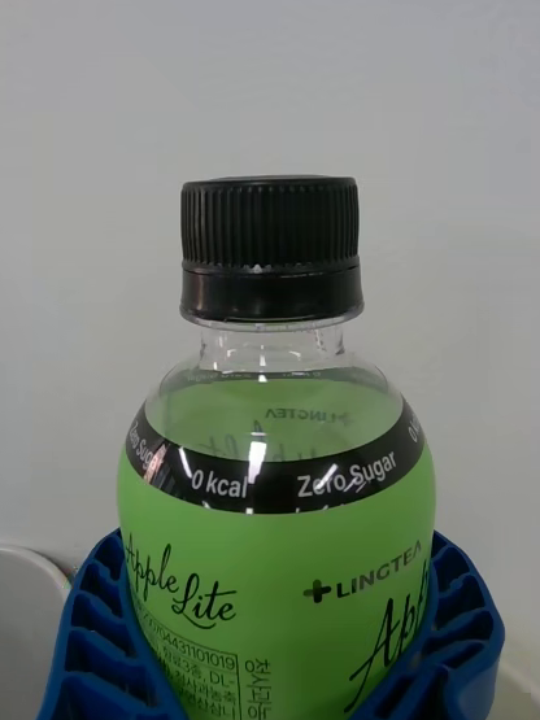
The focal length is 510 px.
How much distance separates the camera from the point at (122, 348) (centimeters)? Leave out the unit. 25.2
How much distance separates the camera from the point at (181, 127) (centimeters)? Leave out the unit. 21.6
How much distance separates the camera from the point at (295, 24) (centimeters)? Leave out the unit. 20.1
